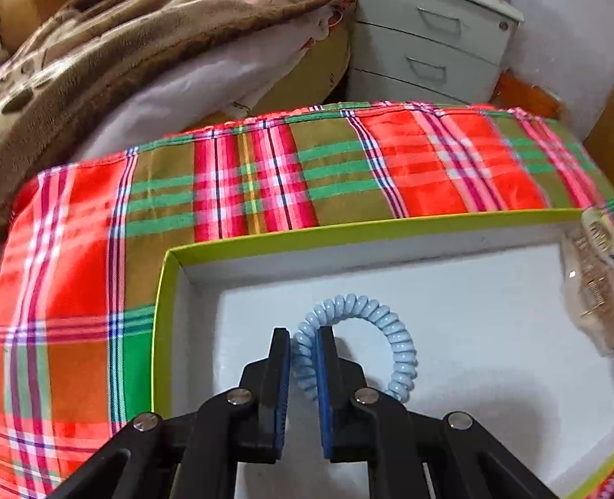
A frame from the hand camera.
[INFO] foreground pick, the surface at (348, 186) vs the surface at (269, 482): The surface at (269, 482)
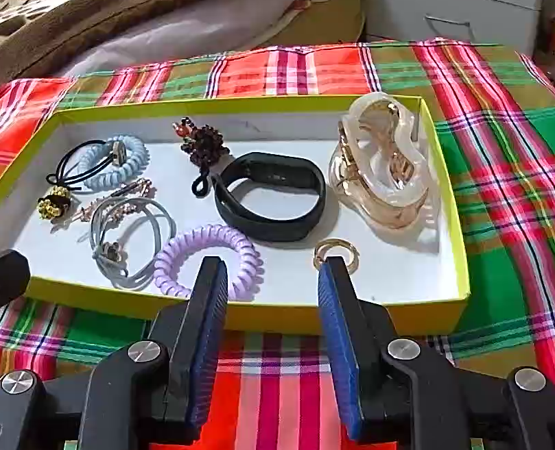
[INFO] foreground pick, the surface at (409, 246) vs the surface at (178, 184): The surface at (409, 246)
